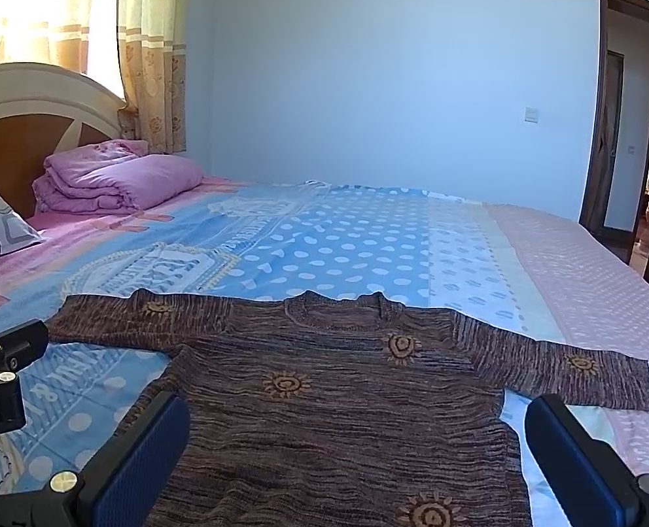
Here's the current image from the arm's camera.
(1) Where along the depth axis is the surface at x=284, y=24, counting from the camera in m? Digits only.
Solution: 2.21
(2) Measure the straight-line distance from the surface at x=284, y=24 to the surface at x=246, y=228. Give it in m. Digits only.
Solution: 1.87
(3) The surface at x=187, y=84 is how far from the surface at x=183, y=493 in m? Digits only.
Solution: 2.28
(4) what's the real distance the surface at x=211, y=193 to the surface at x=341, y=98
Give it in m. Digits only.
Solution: 1.24
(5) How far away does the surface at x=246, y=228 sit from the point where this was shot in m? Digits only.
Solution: 0.99
